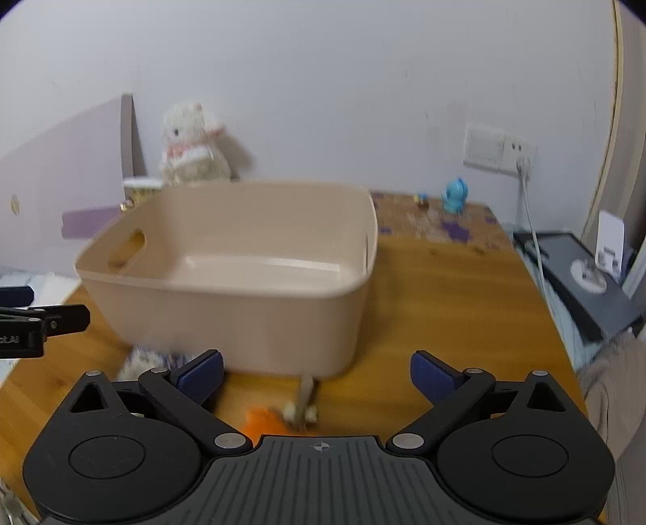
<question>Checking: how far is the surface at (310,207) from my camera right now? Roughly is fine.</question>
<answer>36 centimeters</answer>
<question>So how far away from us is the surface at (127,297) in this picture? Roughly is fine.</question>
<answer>21 centimeters</answer>
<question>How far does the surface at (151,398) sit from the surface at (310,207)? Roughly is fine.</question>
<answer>32 centimeters</answer>
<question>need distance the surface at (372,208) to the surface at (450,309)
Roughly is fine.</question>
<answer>16 centimeters</answer>
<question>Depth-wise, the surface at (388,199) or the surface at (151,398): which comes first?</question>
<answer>The surface at (151,398)</answer>
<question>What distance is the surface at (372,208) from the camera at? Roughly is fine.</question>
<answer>28 centimeters</answer>
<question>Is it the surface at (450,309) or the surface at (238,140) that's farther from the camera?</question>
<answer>The surface at (238,140)</answer>
